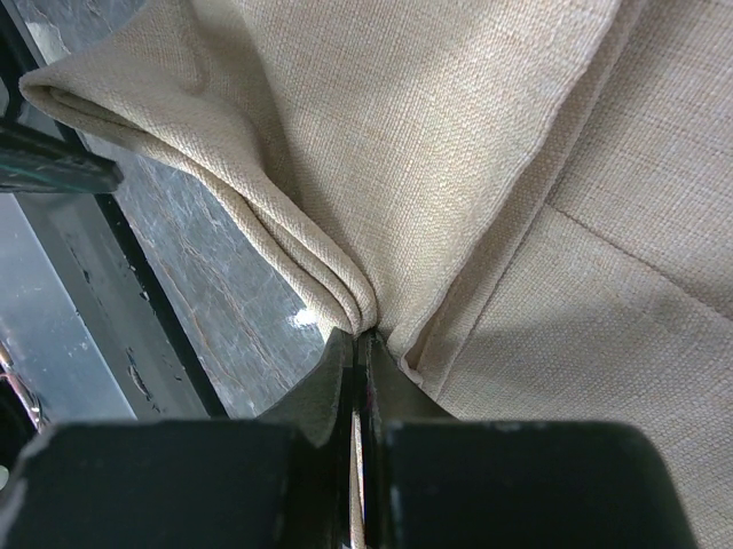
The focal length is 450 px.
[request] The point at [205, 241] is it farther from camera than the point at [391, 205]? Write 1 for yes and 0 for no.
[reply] 1
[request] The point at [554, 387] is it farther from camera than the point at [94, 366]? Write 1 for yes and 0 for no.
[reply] 0
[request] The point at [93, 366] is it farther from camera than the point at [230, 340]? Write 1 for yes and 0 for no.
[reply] 1
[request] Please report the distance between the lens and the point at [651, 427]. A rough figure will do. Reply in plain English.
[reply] It's about 11 cm away.
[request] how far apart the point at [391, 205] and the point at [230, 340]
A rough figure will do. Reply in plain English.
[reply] About 13 cm.
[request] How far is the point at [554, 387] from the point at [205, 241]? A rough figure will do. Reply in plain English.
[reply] Approximately 15 cm.
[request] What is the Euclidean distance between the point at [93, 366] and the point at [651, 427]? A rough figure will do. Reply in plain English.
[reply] Just about 39 cm.
